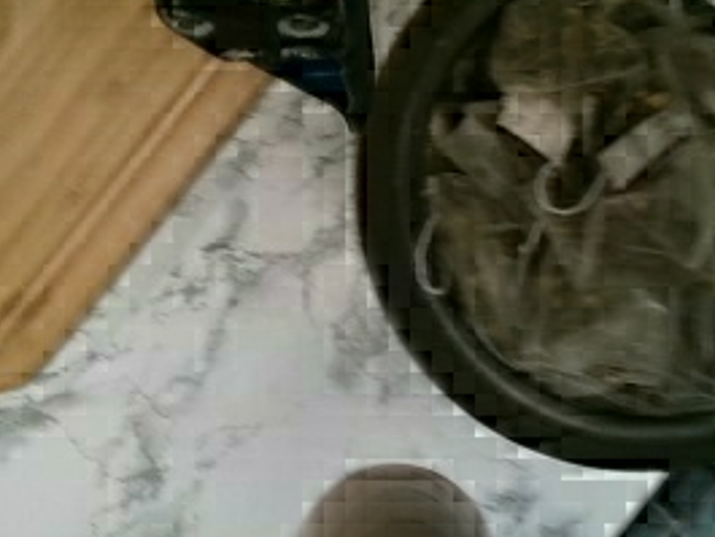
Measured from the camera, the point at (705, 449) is 22.0 cm away.
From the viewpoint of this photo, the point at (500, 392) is 22.7 cm away.
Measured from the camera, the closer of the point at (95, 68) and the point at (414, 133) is the point at (414, 133).
